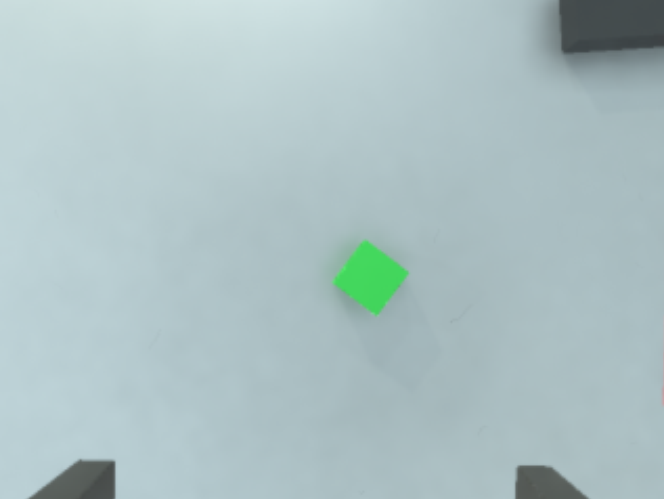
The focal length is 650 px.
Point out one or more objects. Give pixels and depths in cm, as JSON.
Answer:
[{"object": "block", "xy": [369, 277], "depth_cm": 36.0}]

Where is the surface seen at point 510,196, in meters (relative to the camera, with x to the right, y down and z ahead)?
(0.109, -0.032, 0.394)

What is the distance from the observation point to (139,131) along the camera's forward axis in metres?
0.390

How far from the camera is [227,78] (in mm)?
391

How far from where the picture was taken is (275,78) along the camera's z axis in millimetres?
392

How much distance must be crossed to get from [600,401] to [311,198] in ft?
0.719

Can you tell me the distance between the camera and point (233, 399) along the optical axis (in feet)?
1.274

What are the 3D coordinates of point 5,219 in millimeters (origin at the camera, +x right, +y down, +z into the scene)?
(-191, -17, 387)

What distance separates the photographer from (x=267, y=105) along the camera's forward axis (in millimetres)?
392

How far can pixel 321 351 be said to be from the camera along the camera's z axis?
15.35 inches

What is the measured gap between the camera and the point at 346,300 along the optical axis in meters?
0.391

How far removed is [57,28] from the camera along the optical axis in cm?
39.0
